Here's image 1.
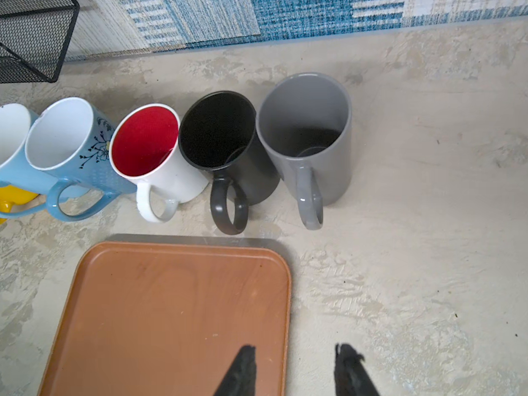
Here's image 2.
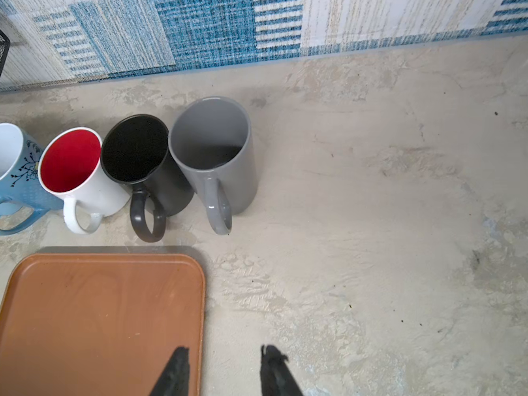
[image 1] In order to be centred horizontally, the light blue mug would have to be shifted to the right.
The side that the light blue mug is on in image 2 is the left.
